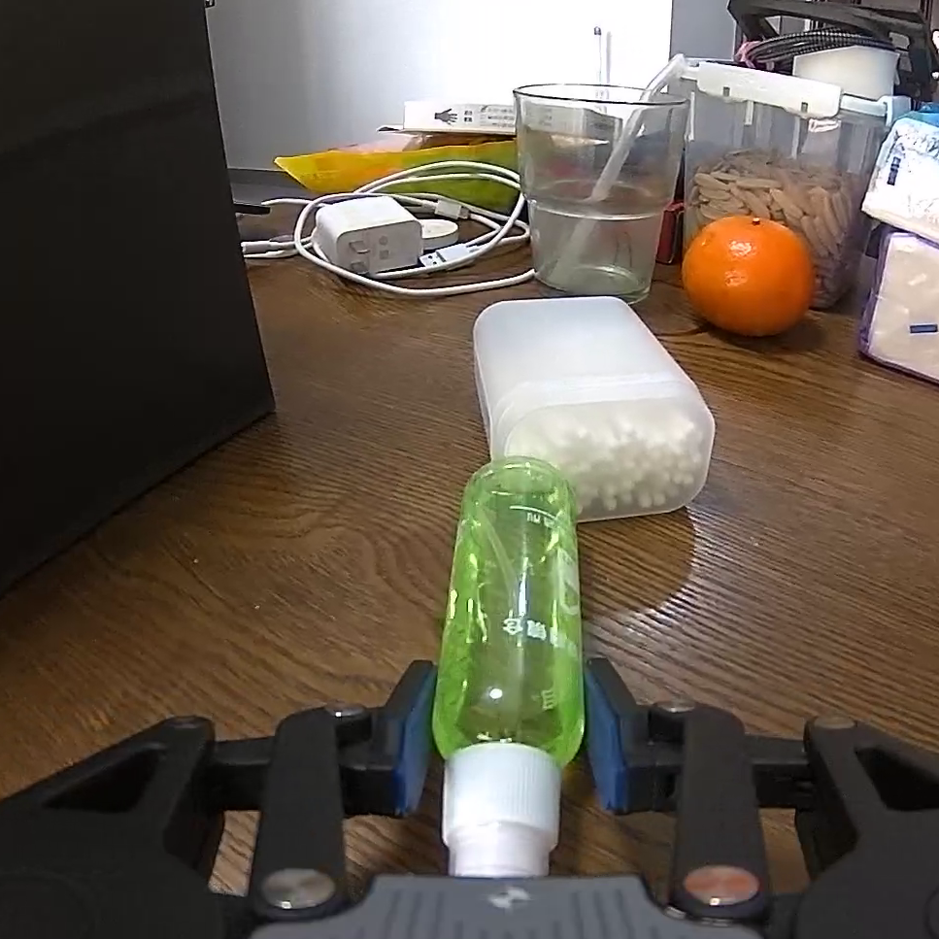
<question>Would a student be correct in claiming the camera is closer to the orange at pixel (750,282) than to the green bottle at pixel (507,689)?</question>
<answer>No.</answer>
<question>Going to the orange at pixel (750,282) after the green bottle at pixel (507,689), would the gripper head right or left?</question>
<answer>Right.</answer>
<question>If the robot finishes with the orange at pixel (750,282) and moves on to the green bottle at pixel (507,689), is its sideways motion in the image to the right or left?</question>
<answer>Left.</answer>
